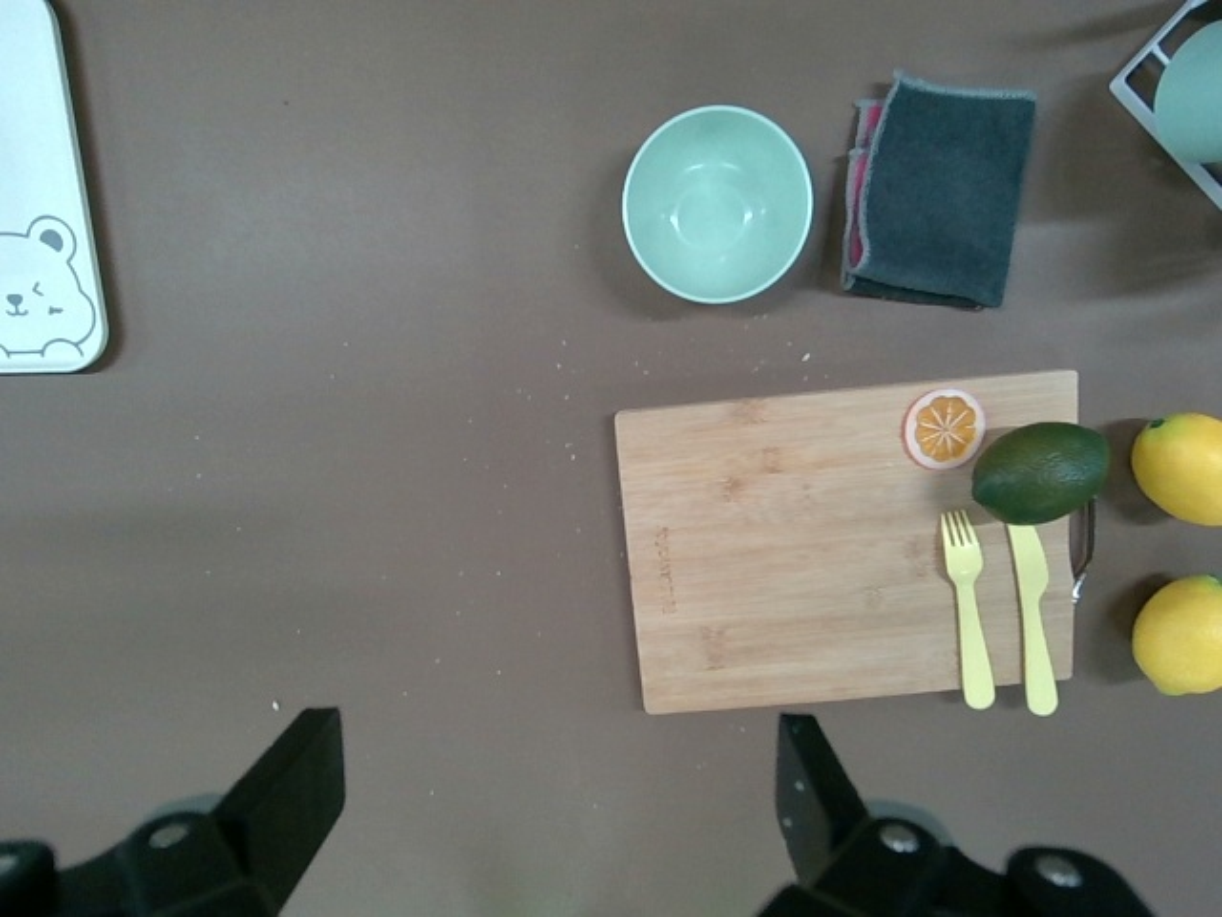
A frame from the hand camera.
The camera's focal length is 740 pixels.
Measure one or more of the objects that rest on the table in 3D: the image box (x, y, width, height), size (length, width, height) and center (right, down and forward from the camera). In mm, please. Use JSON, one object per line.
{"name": "dark teal cloth", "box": [844, 75, 191, 233], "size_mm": [140, 107, 42], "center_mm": [222, -176, 490]}
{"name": "mint green bowl", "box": [622, 105, 191, 199], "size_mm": [119, 118, 49], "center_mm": [69, -166, 495]}

